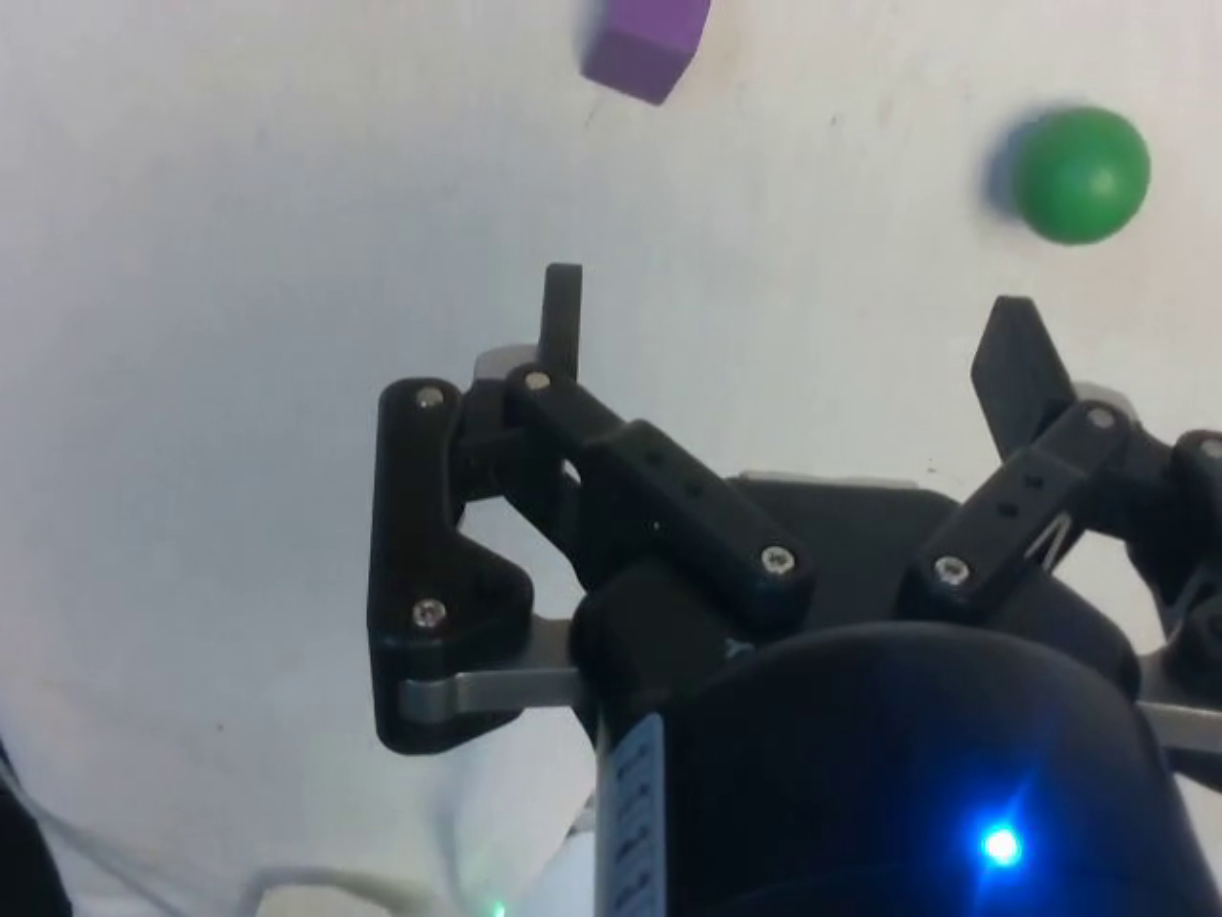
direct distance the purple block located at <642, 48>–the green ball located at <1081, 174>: 5.6 inches
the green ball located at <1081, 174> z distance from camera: 14.5 inches
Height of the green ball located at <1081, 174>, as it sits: 1.6 inches
